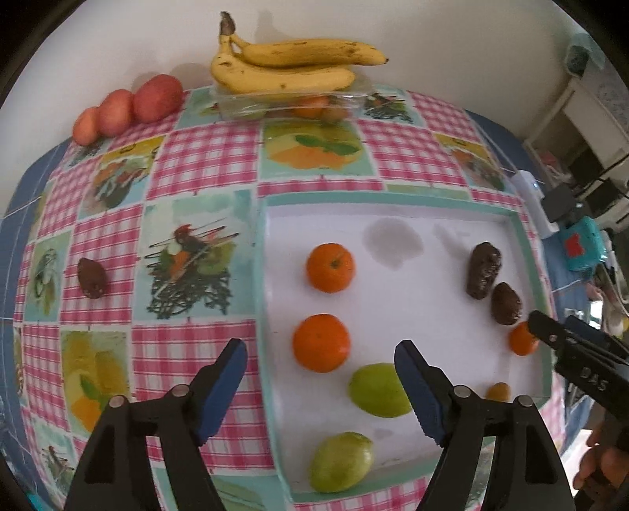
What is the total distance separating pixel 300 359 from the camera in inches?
5.82

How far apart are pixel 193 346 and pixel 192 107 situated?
32.7 centimetres

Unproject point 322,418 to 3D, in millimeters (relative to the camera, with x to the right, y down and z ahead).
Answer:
(3, 105, 157)

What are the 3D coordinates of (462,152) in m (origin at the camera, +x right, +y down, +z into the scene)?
(0.215, -0.184, 0.278)

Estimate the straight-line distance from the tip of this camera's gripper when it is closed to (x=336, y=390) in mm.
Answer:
62

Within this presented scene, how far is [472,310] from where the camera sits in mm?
196

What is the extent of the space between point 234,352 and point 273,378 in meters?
0.078

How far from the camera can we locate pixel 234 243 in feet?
0.638

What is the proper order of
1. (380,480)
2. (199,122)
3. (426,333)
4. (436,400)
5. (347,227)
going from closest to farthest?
(436,400) → (380,480) → (426,333) → (347,227) → (199,122)

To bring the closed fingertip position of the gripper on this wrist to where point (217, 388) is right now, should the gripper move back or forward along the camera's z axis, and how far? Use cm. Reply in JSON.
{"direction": "back", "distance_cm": 5.5}

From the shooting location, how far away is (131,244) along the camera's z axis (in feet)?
0.596

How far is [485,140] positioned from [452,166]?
178mm

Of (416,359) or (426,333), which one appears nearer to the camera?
(416,359)

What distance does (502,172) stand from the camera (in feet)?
0.928

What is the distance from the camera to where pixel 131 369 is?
0.149m

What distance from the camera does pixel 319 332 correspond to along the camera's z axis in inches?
5.82

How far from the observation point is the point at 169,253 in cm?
18.5

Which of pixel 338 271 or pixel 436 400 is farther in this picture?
pixel 338 271

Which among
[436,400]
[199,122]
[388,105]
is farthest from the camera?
[388,105]

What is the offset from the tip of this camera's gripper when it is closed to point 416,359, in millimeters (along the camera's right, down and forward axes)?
(41, 0, -40)

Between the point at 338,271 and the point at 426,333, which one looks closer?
the point at 338,271

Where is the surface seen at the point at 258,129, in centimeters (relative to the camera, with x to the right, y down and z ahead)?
(-7.1, -17.4, 24.0)

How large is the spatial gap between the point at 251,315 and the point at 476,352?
0.204 meters

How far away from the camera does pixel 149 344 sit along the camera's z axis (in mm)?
160

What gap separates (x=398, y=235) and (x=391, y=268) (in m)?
0.034

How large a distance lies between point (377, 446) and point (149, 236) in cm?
27.2

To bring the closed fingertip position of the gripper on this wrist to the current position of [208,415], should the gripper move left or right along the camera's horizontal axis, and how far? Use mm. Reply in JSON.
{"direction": "left", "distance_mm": 37}
